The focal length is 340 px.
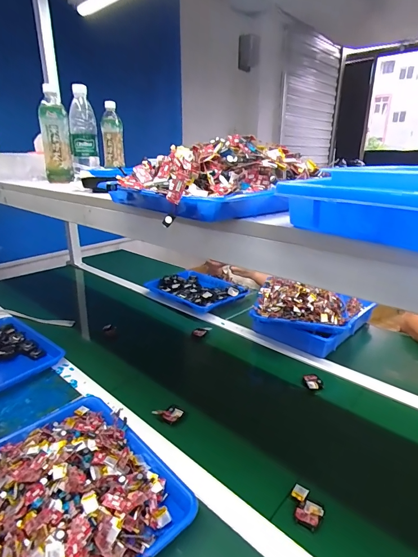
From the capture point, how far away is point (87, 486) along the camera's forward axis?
0.474 metres

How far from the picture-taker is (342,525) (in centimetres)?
47.4

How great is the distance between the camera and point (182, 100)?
2242 millimetres

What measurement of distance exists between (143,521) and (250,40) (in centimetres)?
286.7

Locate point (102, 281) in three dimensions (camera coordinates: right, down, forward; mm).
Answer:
(-495, 14, 1582)

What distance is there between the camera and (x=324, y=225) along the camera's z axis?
31.3 centimetres

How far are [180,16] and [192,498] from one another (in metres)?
2.380

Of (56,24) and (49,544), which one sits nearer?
(49,544)

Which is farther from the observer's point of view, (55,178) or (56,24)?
(56,24)

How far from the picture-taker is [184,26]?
6.680ft

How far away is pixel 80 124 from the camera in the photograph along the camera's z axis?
80.1cm

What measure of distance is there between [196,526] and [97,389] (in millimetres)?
394

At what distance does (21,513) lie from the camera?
1.407 feet

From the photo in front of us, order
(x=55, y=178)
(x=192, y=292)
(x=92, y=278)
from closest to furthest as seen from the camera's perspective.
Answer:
(x=55, y=178) → (x=192, y=292) → (x=92, y=278)

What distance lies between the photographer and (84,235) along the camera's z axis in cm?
167.1

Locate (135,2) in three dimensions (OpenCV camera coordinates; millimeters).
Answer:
(-330, -1240, 1525)

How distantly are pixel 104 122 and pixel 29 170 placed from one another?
0.822 ft

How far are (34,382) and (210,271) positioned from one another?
0.820 meters

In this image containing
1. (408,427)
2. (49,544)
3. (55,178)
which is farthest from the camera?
(55,178)

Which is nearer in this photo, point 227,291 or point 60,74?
point 227,291

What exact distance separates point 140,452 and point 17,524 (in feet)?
0.623

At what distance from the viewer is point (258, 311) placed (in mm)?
887

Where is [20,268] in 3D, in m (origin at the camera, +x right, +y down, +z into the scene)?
(-1.093, -0.057, 1.971)
